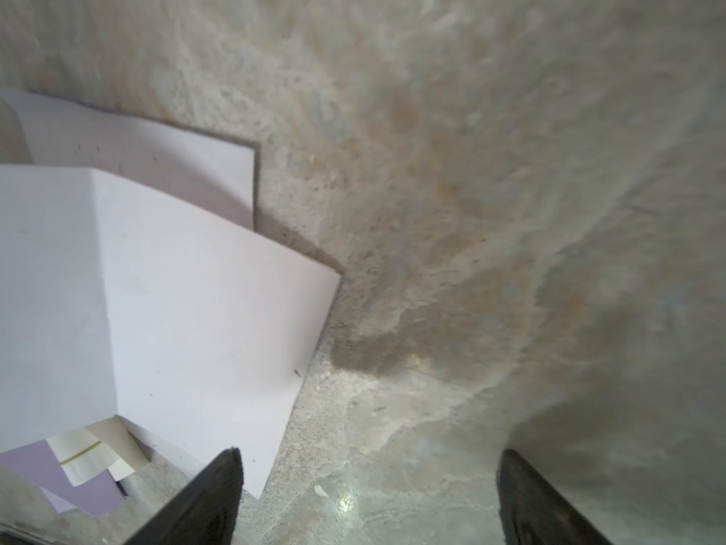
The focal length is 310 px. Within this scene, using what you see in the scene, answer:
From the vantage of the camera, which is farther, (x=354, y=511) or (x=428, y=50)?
(x=354, y=511)

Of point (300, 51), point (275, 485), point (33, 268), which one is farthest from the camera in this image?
point (275, 485)

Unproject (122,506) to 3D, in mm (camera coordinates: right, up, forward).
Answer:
(-183, -166, 220)

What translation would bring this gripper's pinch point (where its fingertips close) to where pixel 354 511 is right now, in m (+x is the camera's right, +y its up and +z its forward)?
(-0.002, -0.040, 0.036)

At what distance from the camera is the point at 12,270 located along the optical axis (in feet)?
0.357

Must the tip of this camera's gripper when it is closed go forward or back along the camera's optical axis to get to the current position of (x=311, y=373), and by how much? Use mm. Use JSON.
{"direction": "forward", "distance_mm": 26}

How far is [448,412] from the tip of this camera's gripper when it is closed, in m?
0.033

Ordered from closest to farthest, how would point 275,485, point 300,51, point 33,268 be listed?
point 300,51
point 33,268
point 275,485

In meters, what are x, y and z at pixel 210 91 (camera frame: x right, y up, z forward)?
(-0.050, 0.055, 0.103)

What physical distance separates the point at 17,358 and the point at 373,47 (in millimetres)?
162

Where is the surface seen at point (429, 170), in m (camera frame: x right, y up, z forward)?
(0.018, 0.025, 0.084)

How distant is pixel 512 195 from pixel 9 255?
165 millimetres

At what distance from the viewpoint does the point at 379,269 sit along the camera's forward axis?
9.6cm

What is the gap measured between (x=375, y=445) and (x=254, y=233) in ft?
0.284

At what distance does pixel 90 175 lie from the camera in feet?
0.417

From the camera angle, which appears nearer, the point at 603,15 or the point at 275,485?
the point at 603,15

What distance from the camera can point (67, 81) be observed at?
12.7 cm

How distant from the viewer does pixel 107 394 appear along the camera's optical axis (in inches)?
5.93

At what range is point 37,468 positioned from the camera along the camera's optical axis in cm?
19.3

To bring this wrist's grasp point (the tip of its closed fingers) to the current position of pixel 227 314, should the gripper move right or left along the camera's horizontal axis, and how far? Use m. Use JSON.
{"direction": "left", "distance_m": 0.053}

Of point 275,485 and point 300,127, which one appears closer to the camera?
point 300,127

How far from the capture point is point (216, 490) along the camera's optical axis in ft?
0.239

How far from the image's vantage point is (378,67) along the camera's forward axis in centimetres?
8.3

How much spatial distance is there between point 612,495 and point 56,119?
24.2cm

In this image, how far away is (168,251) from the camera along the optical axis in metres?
0.122

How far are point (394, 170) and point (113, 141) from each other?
0.378ft
